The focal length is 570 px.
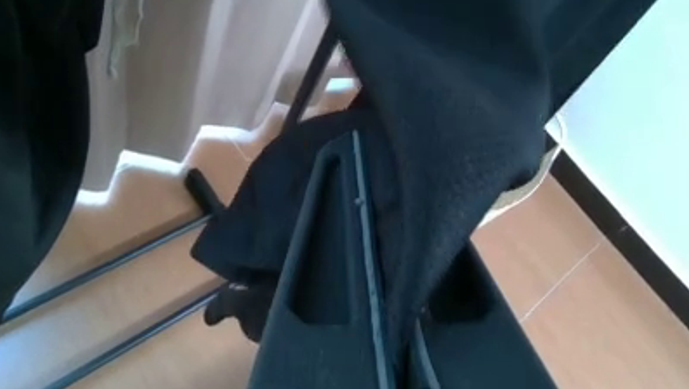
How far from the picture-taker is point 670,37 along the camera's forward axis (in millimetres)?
1316

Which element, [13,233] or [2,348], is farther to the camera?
[2,348]

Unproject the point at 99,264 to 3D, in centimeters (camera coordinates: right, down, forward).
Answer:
(-51.0, 14.5, 115.8)

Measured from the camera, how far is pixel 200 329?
116.4 cm

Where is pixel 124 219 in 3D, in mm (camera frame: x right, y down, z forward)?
(-486, 54, 1225)

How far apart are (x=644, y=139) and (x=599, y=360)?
57.9cm

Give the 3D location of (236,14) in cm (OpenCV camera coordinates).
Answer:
(-20.3, -33.8, 104.0)

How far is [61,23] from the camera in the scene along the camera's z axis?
14.40 inches

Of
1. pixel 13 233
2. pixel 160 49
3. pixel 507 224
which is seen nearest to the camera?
pixel 13 233

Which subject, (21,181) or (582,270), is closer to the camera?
(21,181)

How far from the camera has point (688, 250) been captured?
150.7cm

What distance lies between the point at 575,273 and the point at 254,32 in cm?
108.7

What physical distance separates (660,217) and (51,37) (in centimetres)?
157.0

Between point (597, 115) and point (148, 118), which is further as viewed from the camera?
point (597, 115)

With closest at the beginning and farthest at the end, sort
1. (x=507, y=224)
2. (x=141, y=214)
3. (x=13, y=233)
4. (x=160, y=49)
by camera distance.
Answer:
(x=13, y=233), (x=160, y=49), (x=141, y=214), (x=507, y=224)

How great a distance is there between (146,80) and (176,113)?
0.12m

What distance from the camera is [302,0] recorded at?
105.9 centimetres

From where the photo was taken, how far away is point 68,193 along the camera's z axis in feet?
1.46

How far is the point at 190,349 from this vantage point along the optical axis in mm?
1140

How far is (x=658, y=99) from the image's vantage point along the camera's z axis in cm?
139.6

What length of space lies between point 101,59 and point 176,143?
0.74 metres

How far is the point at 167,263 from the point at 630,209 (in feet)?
4.06

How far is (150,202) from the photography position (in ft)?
4.14
